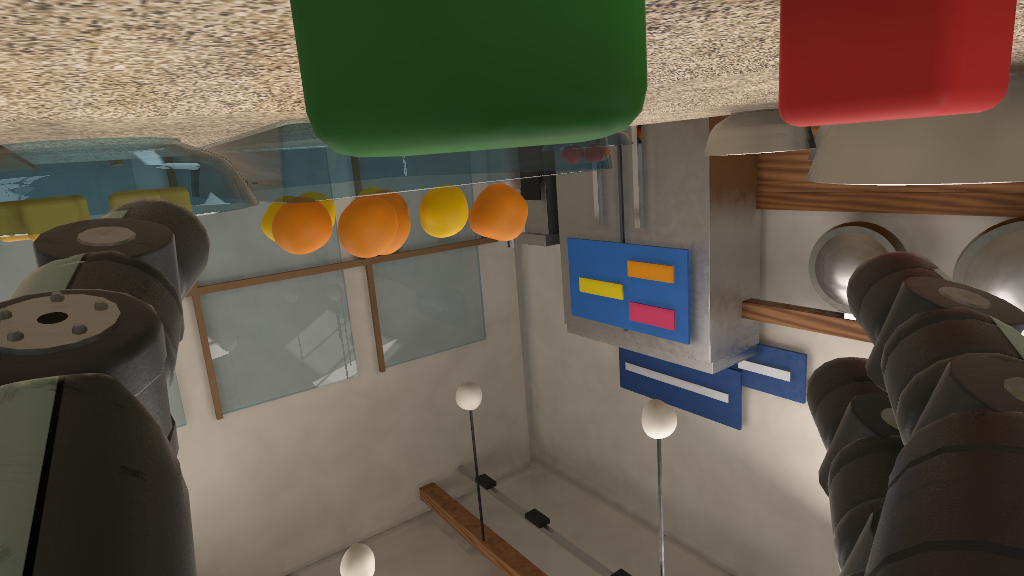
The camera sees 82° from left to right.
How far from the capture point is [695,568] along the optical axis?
14.004 ft

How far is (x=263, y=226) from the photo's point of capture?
48.57 inches

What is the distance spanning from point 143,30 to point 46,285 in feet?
0.637

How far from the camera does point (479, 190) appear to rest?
509.6 cm

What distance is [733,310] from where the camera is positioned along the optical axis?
11.250 feet

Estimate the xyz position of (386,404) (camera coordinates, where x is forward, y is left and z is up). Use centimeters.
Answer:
(484.8, 102.0, -94.7)

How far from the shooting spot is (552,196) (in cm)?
429.2

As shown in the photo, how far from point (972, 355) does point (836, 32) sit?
15.6 centimetres

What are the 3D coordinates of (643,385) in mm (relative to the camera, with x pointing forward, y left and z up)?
(4449, -981, -727)

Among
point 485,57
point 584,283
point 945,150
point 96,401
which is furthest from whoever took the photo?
point 584,283

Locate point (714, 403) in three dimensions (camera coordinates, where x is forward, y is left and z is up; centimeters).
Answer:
(394.5, -134.0, -76.4)

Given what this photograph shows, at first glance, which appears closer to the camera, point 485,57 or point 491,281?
point 485,57

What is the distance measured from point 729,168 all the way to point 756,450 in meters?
1.830

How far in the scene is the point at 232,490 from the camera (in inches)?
166.35

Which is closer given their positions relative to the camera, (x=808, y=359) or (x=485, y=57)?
(x=485, y=57)

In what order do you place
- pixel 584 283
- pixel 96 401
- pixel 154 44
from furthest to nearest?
pixel 584 283 → pixel 154 44 → pixel 96 401

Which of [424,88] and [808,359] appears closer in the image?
[424,88]

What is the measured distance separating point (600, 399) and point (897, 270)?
497.1 centimetres

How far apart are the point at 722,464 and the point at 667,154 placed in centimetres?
215.8

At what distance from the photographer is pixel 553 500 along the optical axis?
523.5cm

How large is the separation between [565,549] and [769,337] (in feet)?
7.486

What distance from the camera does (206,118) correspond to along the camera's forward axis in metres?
0.633

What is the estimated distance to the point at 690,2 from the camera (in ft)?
0.903
